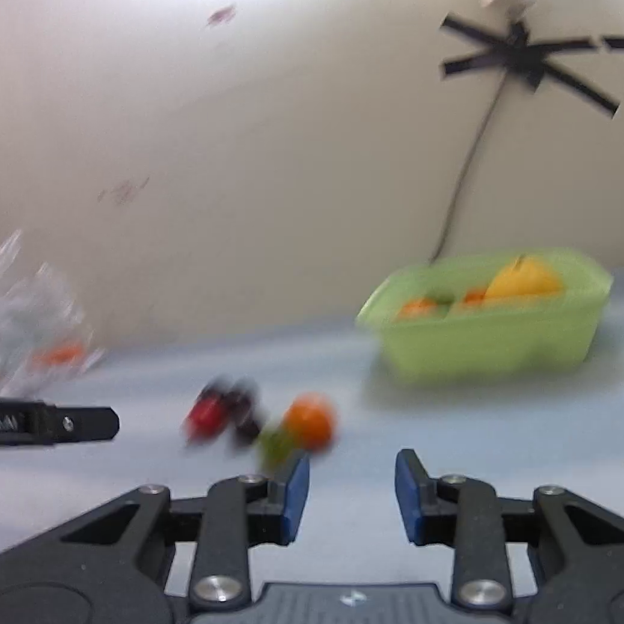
Trimming the picture from its right side, which would disappear sooner: the red fruit located at [205, 422] or the orange fruit located at [308, 419]? Answer: the orange fruit
If the photo is rotated 180 degrees, on which side of the orange fruit located at [308, 419] does the red fruit located at [205, 422] appear, right or left? Answer: right
With pixel rows counted downward from the top edge, which has the larger row number, the orange fruit located at [308, 419] or the big yellow fruit located at [526, 276]? Answer: the orange fruit
